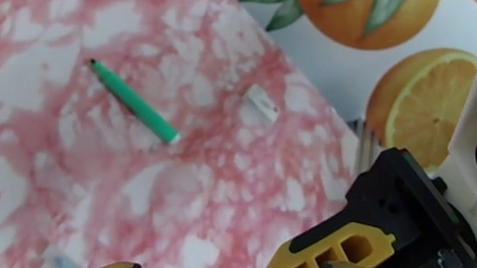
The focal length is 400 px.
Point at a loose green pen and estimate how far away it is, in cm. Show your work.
Pixel: (133, 102)
Opposite edges: (90, 61), (175, 140)
Size in pixels = √((175 − 90)² + (140 − 61)²) = 116 px
Actual size ≈ 11.9 cm
Depth = focal length × actual size / size in pixels = 400 × 11.9 / 116 = 41.0 cm
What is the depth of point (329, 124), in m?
0.668
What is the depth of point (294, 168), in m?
0.535
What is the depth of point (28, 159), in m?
0.295
